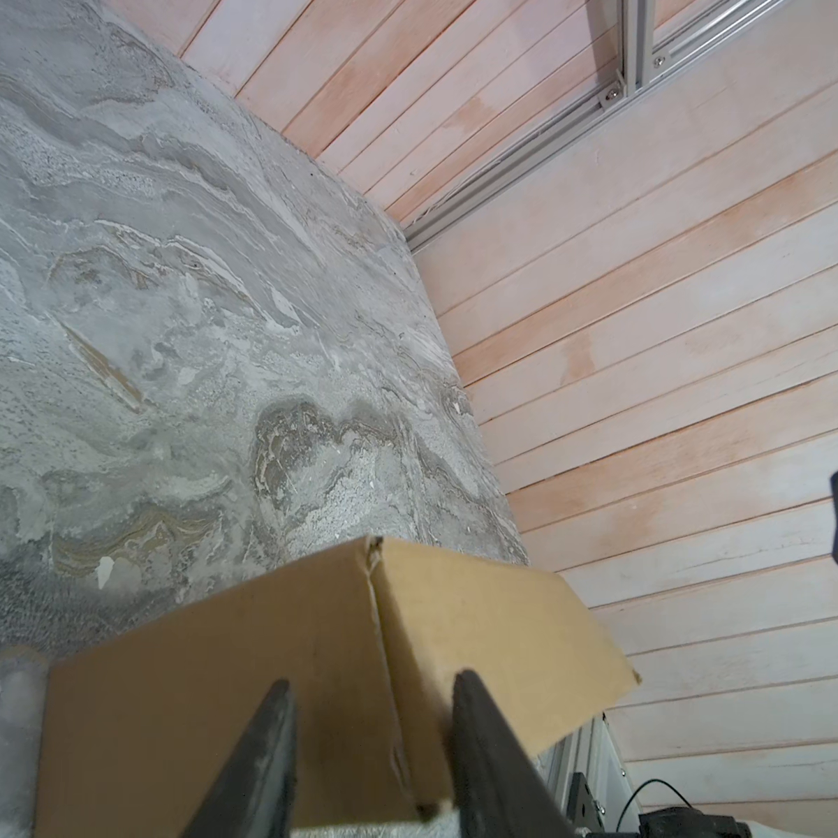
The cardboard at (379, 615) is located 1.4cm from the end effector's fingertips.
